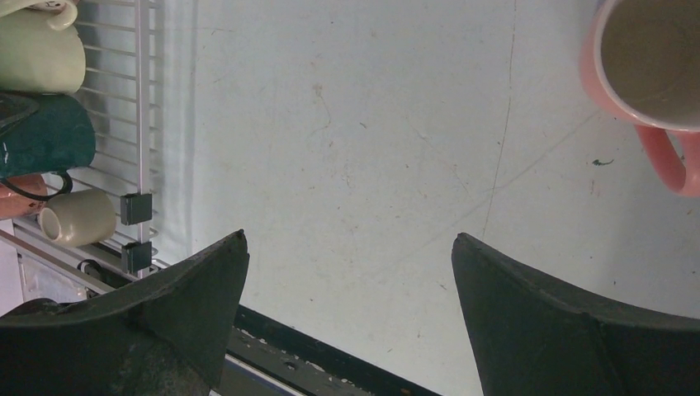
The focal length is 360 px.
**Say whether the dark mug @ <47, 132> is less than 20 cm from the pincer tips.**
no

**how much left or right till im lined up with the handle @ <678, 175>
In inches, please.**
right: 6.8 in

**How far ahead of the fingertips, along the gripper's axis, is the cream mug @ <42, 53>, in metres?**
0.262 m

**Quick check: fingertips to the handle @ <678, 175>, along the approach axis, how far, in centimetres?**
4.5 cm

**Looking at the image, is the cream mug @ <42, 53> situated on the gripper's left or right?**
left

